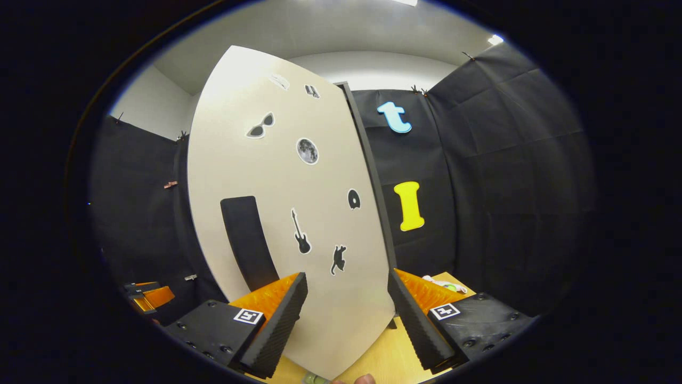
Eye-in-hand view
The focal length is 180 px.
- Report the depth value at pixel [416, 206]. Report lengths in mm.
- roughly 965 millimetres
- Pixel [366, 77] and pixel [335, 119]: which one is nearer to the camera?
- pixel [335, 119]
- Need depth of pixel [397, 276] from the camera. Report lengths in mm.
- roughly 124 millimetres
